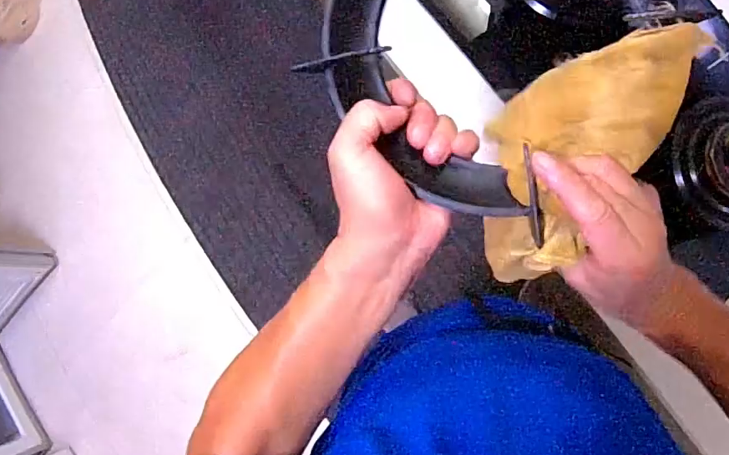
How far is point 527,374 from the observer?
0.357 metres

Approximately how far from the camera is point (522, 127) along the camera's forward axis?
0.378 meters

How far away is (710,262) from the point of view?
653 mm

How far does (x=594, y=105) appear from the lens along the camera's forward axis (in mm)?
322

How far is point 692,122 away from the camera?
26.24 inches

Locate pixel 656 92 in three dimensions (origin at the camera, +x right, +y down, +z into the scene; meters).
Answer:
(0.185, -0.091, 0.286)

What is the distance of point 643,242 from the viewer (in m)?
0.271

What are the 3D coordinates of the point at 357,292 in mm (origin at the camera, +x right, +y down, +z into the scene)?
(-5, 41, 332)

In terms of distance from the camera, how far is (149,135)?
169.2 centimetres

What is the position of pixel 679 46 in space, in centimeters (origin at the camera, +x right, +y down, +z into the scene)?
(19.6, -12.2, 27.1)

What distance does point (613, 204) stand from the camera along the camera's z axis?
27.2cm

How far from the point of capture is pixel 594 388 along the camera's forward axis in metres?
0.344
